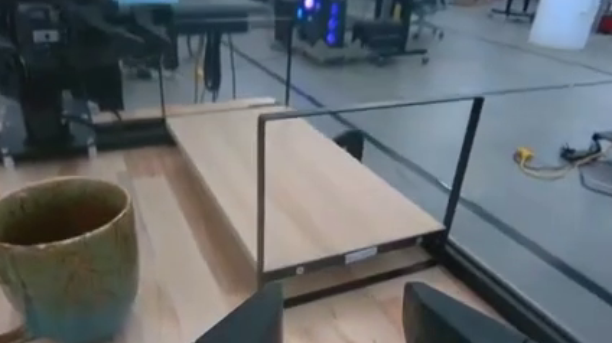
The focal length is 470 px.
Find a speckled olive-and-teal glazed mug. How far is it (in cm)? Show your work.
Pixel: (55, 229)
Opposite edges: (28, 186), (35, 337)
Apparent span = √((35 − 28)² + (337 − 186)²) = 151 px
Actual span ≈ 11.5 cm
Distance = focal length × actual span ÷ apparent span = 470 × 11.5 ÷ 151 = 35.8 cm
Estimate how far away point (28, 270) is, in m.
0.304
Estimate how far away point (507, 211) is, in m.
2.428
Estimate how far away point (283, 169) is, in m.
0.571
